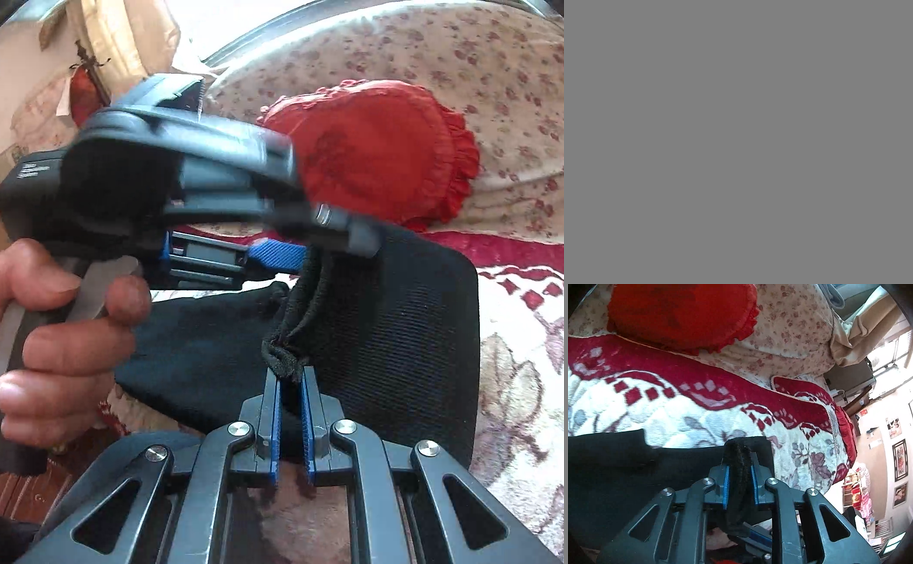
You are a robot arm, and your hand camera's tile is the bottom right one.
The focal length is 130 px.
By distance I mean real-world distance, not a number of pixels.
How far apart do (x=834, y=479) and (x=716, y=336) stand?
671mm

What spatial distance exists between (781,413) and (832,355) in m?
0.623

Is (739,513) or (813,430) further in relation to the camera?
(813,430)

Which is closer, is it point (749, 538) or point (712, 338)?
point (749, 538)

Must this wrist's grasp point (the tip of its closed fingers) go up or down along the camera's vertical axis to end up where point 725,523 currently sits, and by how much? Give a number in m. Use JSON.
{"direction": "down", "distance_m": 0.054}

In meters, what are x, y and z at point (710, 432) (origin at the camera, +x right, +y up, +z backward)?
(-0.048, -0.012, -0.221)

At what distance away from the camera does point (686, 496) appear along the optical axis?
6.7 centimetres

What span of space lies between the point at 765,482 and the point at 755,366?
49.7cm

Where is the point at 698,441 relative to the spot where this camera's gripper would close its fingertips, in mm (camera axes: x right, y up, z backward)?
(-62, 9, -68)

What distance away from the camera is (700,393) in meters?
0.239

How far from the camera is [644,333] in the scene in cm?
18.7

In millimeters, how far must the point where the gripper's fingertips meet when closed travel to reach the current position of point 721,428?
113

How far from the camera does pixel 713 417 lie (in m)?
0.234

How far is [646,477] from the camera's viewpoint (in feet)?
0.366

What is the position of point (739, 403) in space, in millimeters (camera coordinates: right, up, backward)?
(2, 48, -292)

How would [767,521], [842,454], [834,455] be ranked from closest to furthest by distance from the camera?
[767,521] → [834,455] → [842,454]

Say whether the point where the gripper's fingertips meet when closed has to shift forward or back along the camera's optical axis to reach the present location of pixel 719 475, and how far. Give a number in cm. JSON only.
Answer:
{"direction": "back", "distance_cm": 4.3}

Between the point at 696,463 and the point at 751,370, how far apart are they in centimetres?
44.0

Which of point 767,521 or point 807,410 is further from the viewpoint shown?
point 807,410

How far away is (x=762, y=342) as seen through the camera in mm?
421

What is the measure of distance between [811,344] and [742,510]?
75.6 centimetres

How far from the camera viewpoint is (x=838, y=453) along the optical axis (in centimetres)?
46.6

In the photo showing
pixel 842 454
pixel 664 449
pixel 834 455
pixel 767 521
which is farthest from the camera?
pixel 842 454

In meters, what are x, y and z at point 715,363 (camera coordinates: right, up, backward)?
(-0.071, 0.184, -0.360)

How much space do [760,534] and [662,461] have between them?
0.136 meters

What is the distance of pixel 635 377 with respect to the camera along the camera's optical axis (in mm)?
159

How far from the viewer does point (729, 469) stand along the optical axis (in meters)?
0.098
